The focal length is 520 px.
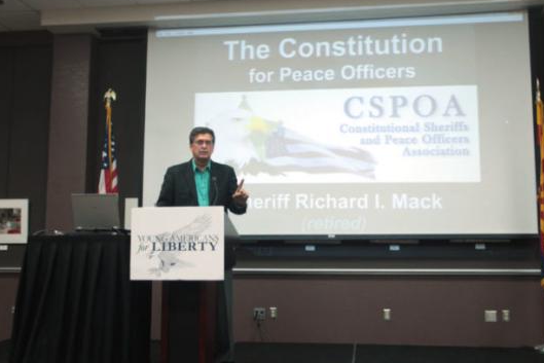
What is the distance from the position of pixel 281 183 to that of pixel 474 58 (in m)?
2.18

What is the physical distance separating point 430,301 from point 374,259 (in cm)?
63

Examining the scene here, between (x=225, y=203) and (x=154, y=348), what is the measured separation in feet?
6.67

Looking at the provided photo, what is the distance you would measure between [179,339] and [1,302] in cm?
358

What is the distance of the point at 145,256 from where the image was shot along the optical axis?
277 cm

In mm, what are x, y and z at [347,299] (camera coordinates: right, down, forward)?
(710, 1118, 4864)

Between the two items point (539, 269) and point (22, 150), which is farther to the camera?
point (22, 150)

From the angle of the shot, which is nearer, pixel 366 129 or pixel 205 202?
pixel 205 202

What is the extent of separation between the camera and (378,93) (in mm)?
4950

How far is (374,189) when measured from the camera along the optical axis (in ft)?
15.9

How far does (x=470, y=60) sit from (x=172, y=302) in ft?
11.9

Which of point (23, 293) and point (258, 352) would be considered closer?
point (23, 293)

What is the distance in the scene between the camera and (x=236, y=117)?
514 centimetres

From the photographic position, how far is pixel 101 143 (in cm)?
559

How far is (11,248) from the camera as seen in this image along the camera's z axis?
566cm

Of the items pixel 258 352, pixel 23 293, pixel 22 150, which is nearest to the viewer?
pixel 23 293

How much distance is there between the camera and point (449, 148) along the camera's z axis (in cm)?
478

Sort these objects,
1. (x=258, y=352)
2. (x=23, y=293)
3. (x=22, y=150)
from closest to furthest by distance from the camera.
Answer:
1. (x=23, y=293)
2. (x=258, y=352)
3. (x=22, y=150)

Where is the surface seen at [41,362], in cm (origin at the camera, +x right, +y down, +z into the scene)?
(-126, 99, 288)

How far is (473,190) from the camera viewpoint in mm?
4715

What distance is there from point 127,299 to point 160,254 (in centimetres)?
38

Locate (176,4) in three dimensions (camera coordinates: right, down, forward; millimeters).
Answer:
(-950, -1760, 5218)

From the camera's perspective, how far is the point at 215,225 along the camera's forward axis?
274 centimetres
